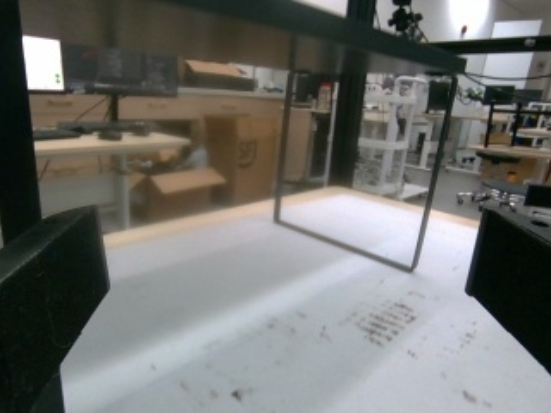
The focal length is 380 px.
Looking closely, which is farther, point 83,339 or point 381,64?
point 381,64

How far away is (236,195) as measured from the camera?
2746 millimetres

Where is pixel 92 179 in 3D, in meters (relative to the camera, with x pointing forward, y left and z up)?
(1.660, 0.844, 0.122)

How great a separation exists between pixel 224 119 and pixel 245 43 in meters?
2.476

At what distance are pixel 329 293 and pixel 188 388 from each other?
0.168 metres

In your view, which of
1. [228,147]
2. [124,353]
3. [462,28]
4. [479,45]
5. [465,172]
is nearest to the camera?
[124,353]

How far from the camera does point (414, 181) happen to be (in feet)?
12.959

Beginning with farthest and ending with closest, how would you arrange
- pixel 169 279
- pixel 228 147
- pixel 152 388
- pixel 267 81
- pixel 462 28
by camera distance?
pixel 462 28, pixel 267 81, pixel 228 147, pixel 169 279, pixel 152 388

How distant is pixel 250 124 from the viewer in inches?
106.52

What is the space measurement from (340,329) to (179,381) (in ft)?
0.431

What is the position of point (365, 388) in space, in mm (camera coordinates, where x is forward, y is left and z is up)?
(241, -57, -115)

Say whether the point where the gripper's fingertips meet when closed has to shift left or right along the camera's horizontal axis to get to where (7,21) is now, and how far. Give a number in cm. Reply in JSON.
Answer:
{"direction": "left", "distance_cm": 7.7}

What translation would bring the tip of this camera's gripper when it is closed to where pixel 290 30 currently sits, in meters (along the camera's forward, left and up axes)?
(0.069, -0.006, 0.094)

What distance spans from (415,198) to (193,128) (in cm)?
202.7

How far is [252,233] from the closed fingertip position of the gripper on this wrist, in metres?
0.372

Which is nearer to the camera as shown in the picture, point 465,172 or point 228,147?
point 228,147

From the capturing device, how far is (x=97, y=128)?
151.7 centimetres

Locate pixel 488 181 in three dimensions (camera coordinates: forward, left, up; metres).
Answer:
(2.238, -1.220, 0.143)

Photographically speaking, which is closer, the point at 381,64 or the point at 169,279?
the point at 381,64

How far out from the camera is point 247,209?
22.74 inches

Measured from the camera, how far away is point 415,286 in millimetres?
383

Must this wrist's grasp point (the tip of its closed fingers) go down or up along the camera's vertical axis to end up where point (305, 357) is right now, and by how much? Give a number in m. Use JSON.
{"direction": "down", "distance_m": 0.098}

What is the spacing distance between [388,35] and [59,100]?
2384 mm

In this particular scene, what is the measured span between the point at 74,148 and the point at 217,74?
2.030 metres

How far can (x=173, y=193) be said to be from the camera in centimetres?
230.4

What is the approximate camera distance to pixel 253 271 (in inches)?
15.03

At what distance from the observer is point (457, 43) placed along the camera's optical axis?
1198 mm
